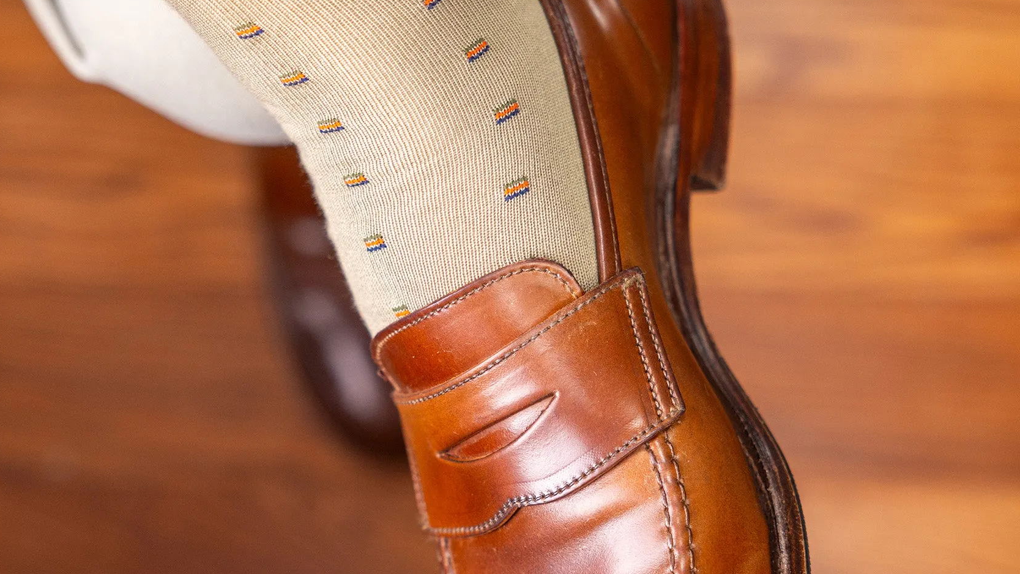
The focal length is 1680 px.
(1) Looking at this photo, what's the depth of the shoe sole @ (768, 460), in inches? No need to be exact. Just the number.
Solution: 17
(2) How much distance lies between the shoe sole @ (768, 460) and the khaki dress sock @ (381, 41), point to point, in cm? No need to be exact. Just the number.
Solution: 15
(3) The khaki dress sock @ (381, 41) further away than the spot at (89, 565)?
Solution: No
